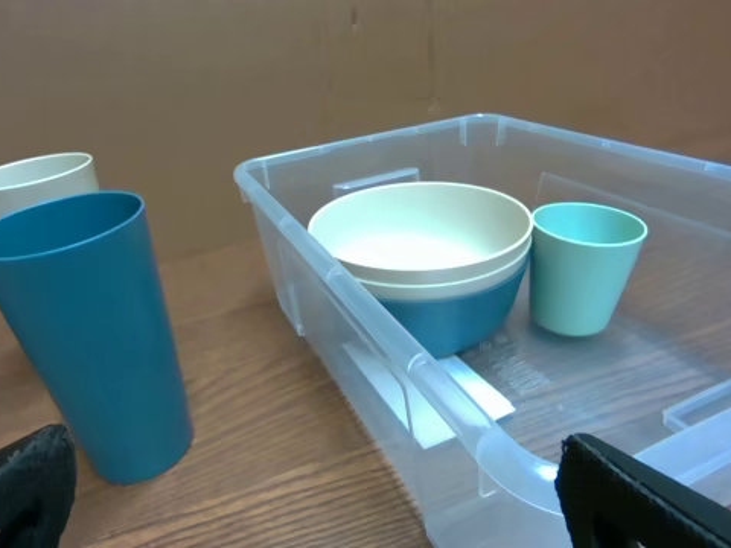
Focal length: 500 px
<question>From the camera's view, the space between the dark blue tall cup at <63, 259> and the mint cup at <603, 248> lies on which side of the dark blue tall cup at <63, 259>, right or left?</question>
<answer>right</answer>
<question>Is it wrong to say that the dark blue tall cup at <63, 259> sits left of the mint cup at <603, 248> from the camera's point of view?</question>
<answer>no</answer>
